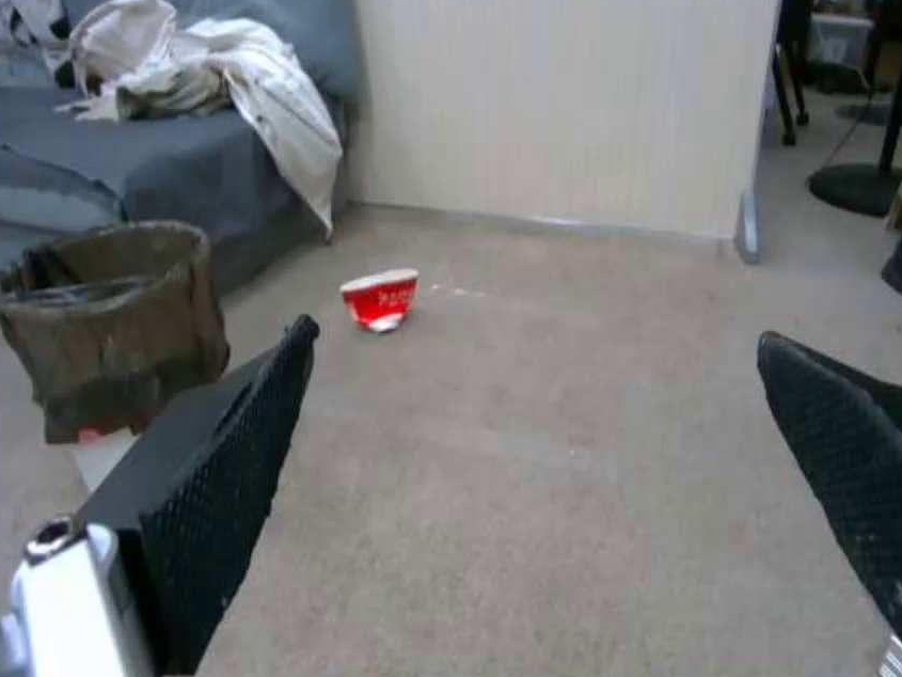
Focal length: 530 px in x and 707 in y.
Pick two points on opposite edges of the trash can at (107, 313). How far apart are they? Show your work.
Physical size ≈ 27.1 cm
Edges: (91, 230), (129, 427)
Size in pixels = √((129 − 91)² + (427 − 230)²) = 201 px
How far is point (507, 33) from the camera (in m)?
1.381
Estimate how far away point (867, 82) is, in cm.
289.4
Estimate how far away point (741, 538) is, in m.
0.657
